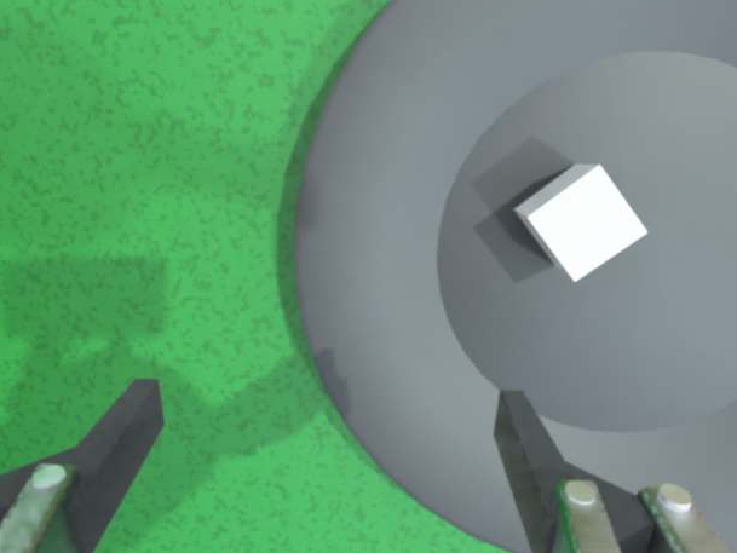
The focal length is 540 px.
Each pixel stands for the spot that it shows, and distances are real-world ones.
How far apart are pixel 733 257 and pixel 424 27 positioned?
0.15 metres

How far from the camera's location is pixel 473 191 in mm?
219

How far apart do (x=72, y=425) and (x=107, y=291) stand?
0.240ft

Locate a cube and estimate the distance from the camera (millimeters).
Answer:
(580, 219), 190 millimeters

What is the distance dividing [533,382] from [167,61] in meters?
0.20

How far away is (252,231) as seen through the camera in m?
0.24

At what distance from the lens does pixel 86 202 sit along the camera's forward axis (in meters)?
0.24

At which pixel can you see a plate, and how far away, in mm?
(482, 291), 228 mm

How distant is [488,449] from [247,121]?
6.83 inches

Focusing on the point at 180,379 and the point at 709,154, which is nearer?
the point at 709,154

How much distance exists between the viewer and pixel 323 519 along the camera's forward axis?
0.26m

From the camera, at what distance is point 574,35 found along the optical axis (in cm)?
20.1

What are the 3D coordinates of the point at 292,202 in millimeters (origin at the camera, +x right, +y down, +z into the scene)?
(-33, -31, 231)

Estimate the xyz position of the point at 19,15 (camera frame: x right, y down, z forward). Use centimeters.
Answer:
(-14.5, -10.8, 22.5)

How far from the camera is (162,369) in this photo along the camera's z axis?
25.4cm

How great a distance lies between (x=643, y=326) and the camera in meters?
0.23

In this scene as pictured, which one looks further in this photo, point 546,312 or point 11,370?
point 11,370

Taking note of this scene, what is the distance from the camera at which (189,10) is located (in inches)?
8.60
